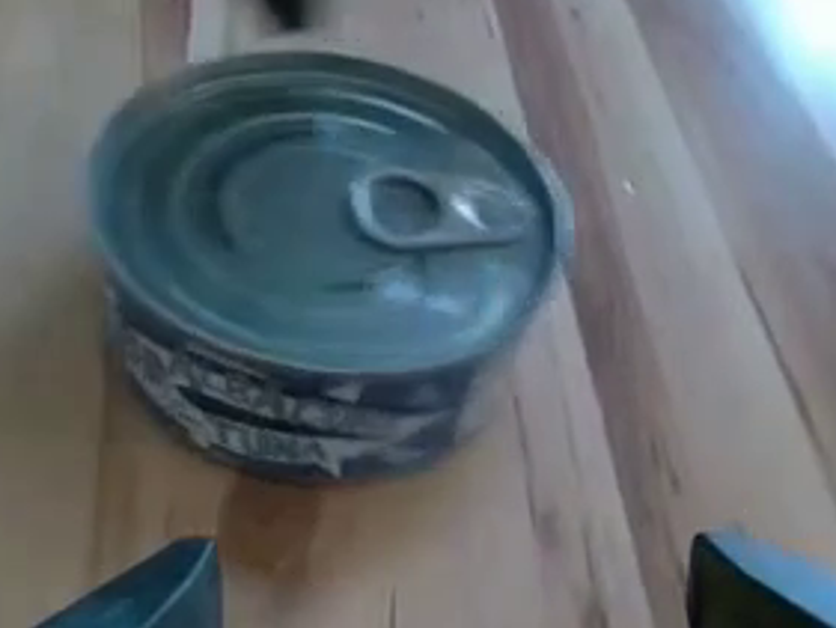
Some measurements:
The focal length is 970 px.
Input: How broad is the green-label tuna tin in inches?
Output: 3.0 inches
